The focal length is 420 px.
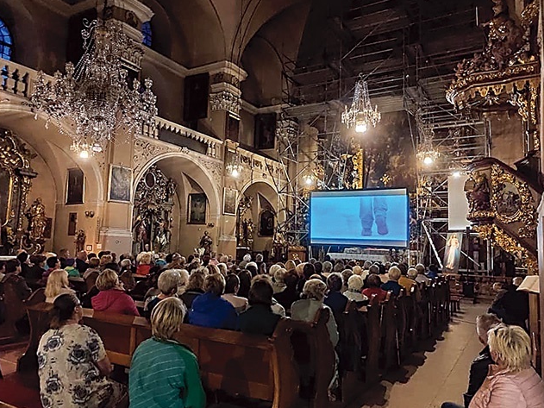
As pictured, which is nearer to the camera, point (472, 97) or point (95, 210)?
point (472, 97)

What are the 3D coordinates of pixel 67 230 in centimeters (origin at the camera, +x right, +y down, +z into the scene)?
(-578, 76, 1192)

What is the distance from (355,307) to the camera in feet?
14.3

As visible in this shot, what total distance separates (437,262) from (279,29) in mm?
12516

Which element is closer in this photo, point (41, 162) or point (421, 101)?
point (41, 162)

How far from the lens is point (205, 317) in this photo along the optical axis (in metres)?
3.49

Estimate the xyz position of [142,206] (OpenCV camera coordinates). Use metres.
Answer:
(-4.50, 0.09, 14.66)

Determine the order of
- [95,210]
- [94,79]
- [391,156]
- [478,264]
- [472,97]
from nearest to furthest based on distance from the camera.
[472,97]
[94,79]
[95,210]
[478,264]
[391,156]

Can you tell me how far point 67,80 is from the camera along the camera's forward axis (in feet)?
28.2

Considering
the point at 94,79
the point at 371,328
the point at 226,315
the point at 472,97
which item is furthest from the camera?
the point at 94,79

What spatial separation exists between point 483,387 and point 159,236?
1405 cm

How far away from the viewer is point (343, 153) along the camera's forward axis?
1886 centimetres

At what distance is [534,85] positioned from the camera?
5.06 meters

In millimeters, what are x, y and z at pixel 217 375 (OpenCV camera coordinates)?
(-390, 1231, 3024)

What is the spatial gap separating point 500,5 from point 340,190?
9064 mm

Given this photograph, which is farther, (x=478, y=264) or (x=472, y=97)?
(x=478, y=264)

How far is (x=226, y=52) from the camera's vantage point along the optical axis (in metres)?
16.1

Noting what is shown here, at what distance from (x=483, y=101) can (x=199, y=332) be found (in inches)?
217

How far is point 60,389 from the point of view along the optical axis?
2.44 m

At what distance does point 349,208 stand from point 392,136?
560 centimetres

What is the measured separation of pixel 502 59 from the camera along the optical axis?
5419 mm

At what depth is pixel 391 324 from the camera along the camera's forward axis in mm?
5050

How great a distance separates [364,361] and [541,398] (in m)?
2.44
